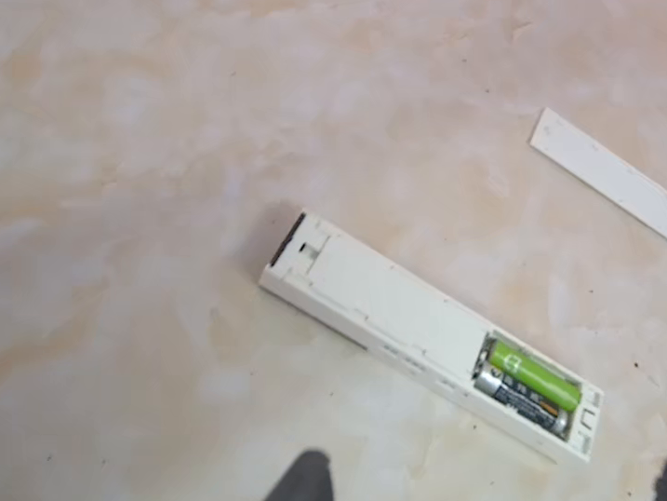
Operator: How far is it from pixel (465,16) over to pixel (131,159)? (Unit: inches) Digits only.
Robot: 7.7
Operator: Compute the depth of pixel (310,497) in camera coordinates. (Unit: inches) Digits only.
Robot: 3.6
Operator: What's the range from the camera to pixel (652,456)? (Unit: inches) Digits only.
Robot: 11.2
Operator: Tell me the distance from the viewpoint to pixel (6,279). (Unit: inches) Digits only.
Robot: 10.5
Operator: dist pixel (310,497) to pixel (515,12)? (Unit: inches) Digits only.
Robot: 13.4
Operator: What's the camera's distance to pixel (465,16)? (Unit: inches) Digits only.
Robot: 14.0
